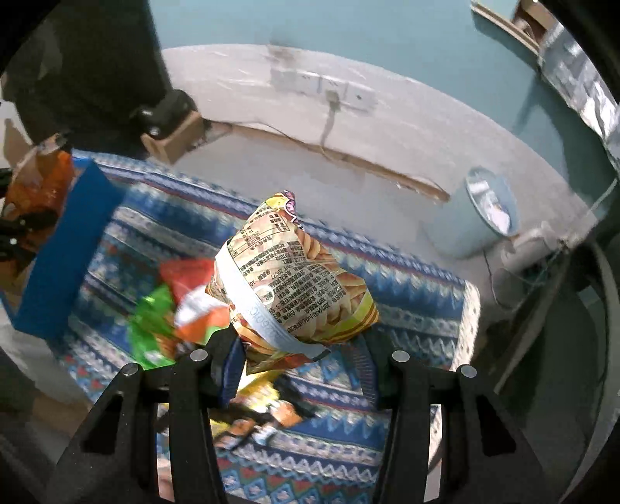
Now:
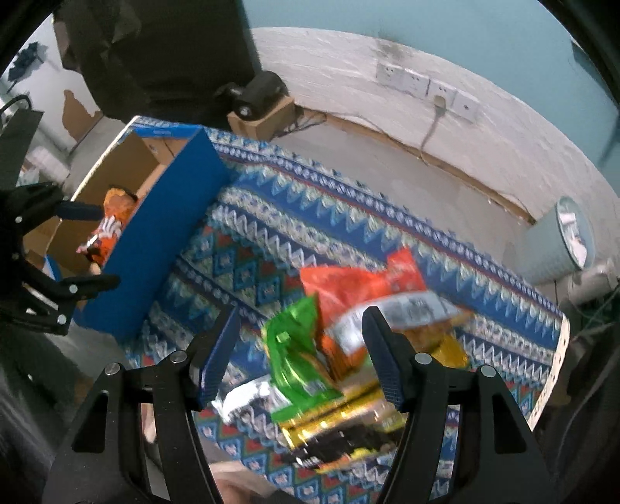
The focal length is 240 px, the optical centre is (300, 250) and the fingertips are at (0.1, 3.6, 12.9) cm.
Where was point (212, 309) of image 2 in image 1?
[106, 308]
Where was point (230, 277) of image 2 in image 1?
[118, 280]
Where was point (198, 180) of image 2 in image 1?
[93, 202]
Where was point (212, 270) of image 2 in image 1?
[105, 276]
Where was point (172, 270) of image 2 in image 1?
[80, 281]
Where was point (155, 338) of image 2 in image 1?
[72, 338]
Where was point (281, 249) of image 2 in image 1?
[153, 251]
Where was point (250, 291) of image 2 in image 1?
[132, 290]
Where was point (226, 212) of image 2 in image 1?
[114, 226]
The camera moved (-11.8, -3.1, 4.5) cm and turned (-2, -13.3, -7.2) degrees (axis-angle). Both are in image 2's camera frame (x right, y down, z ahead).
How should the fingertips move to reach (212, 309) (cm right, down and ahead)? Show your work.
In image 1: (106, 308)
Lens distortion: too large to triangulate
Depth ≈ 28.6 cm
Right of the camera ≈ -11.2 cm
Down from the camera ≈ 7.5 cm
Offset = (right, down, depth) - fingertips = (-11.2, 7.5, 28.6) - (0.1, 3.6, 12.9) = (-11.3, 3.9, 15.7) cm
Between the fingers? no
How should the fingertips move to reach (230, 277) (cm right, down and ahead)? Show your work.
In image 1: (118, 280)
Lens distortion: too large to triangulate
Depth ≈ 29.9 cm
Right of the camera ≈ -8.9 cm
Down from the camera ≈ 3.4 cm
Offset = (right, down, depth) - fingertips = (-8.9, 3.4, 29.9) - (0.1, 3.6, 12.9) = (-9.0, -0.2, 17.0) cm
Between the fingers? no
